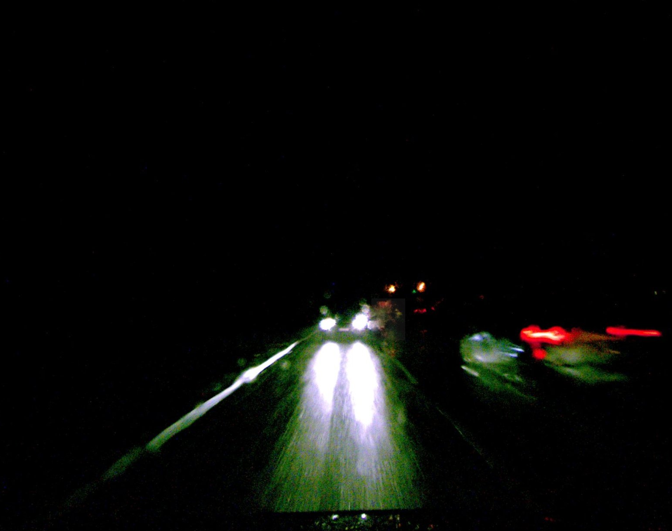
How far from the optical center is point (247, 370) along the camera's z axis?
964 cm

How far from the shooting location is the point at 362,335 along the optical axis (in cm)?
2155

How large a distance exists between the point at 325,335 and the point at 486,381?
1621 centimetres

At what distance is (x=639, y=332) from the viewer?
4483 millimetres

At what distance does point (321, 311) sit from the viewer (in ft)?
153

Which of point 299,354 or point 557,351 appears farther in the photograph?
point 299,354

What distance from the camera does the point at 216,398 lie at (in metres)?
6.84

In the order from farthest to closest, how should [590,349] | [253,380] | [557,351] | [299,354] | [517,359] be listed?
[299,354] → [253,380] → [517,359] → [557,351] → [590,349]

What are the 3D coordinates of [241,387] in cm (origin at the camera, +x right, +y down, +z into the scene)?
(-199, 255, 815)

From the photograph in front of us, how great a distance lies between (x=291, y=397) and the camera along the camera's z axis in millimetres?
7449

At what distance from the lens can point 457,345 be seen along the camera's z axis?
1598 centimetres

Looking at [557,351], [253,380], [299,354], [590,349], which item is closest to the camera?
[590,349]

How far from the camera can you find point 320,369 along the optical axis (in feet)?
34.9

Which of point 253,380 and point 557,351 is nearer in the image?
point 557,351

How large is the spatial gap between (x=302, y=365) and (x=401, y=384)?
4.00 m

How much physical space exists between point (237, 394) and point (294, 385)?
131 centimetres

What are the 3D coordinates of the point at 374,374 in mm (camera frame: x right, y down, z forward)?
(934, 2672, 9494)

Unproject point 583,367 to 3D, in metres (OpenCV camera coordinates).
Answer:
(2.94, 1.20, 4.48)

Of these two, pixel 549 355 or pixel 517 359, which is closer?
pixel 549 355

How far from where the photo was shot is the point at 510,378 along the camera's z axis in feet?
20.7

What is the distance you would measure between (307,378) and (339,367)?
5.55 feet

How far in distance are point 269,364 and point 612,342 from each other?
8.88 meters

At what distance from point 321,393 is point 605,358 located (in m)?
4.92
